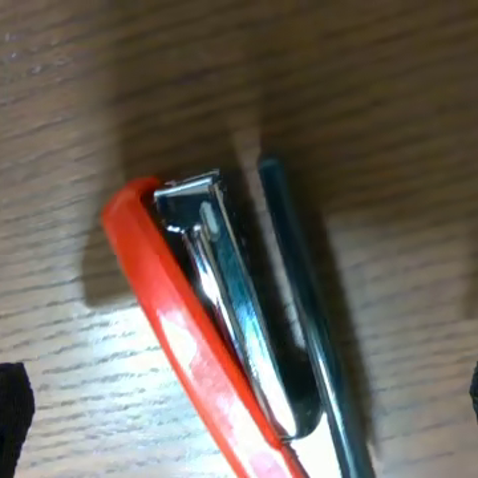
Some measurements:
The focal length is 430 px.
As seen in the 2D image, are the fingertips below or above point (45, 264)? below
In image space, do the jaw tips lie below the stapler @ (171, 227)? yes
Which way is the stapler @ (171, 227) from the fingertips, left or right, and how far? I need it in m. left: 0.014
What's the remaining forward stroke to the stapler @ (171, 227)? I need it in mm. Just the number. 11
